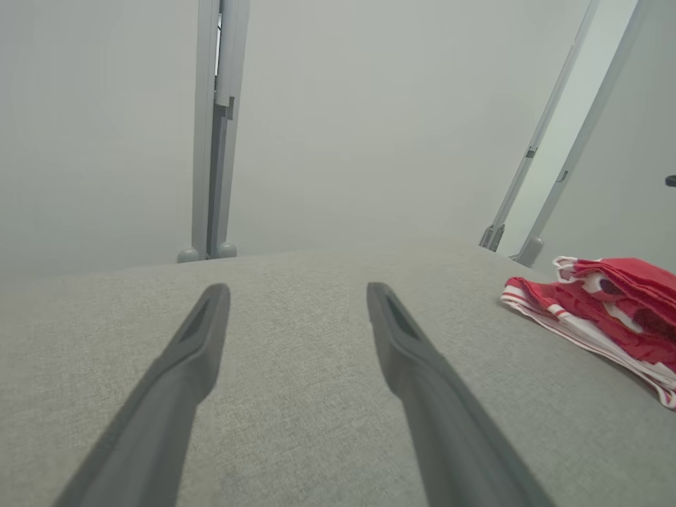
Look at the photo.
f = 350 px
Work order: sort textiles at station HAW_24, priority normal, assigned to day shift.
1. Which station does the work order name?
The work order names station HAW_24.
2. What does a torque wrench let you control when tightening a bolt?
It lets you control how much turning force is applied to the bolt.
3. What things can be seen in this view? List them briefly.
Folded fabric, gripper fingers, grey surface, pale panels, metal posts
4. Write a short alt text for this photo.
An open two-finger gripper over a grey surface, with red and white cloth off to the right.
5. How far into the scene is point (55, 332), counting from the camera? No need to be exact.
20 centimeters
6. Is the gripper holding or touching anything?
No, its two fingers are open with nothing between them.
